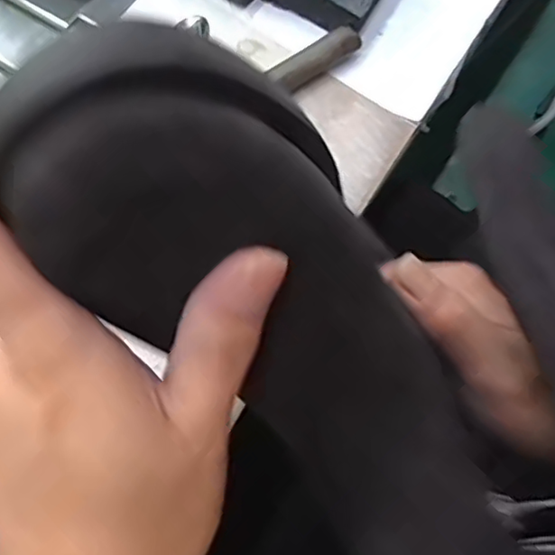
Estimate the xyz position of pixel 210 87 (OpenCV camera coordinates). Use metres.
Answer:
(-0.019, -0.051, 0.158)

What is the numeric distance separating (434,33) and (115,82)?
41.3 cm

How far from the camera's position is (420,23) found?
492 mm

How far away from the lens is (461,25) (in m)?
0.498

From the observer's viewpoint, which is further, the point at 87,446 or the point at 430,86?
the point at 430,86

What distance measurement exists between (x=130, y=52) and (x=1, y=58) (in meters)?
0.465

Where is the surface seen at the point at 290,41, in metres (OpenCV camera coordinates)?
(0.008, -0.189, 0.478)

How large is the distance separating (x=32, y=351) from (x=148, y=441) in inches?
1.62

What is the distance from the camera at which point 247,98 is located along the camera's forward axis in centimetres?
17.0

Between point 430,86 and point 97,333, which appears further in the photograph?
point 430,86

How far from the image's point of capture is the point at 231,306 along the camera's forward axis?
0.550ft

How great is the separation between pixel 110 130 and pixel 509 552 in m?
0.203

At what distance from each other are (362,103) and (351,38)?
0.049 metres

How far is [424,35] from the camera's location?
0.490 metres

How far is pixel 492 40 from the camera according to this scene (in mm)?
1513

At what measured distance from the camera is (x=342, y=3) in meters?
0.456

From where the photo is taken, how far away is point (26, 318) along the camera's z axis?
0.159 metres

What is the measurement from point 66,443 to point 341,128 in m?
0.342

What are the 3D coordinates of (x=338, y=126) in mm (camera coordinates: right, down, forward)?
(42, -112, 451)

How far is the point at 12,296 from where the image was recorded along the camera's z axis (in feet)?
0.517
